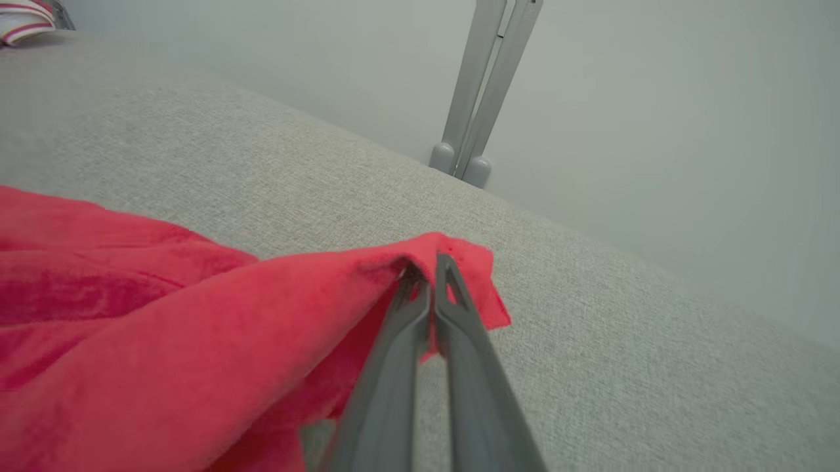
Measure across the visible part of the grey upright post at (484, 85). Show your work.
True span: about 7.8 cm
Edge pixels: (457, 77), (507, 92)
Span in pixels = sqrt((507 - 457)^2 + (92 - 77)^2) = 52 px
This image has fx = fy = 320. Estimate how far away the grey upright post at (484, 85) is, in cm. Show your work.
Depth = focal length * true span / span in pixels = 320 * 7.8 / 52 = 48.0 cm
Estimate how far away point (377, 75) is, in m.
0.528
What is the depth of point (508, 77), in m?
0.458
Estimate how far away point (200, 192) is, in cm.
20.2
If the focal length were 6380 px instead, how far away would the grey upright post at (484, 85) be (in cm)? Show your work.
Depth = focal length * true span / span in pixels = 6380 * 7.8 / 52 = 957.0 cm
